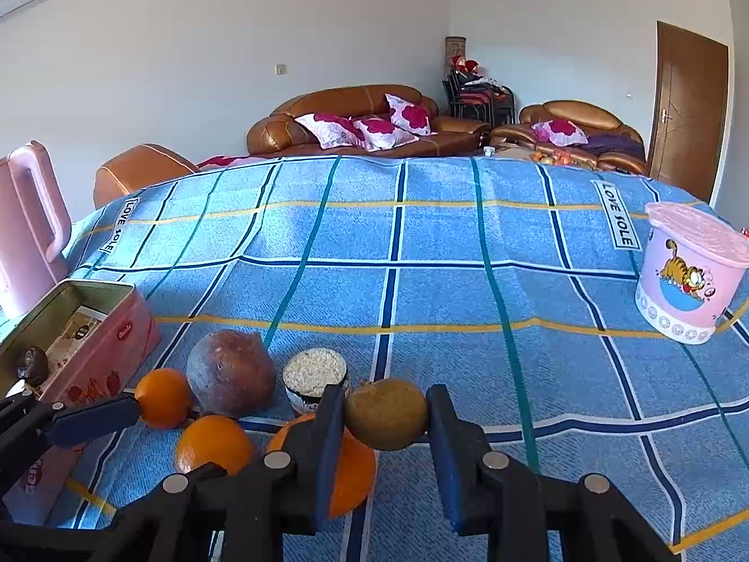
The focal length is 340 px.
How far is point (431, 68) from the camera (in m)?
3.333
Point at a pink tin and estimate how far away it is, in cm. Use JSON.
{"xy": [671, 285], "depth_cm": 18.3}
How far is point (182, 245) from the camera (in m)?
0.334
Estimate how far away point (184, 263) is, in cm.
31.4
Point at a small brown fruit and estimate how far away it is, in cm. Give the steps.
Location: (385, 413)
Edge pixels: (344, 414), (427, 414)
Size in the image = 427 - 344 = 83 px
Actual size ≈ 2.7 cm
Distance from the camera = focal length · actual size / size in the image = 340 · 2.7 / 83 = 11.1 cm
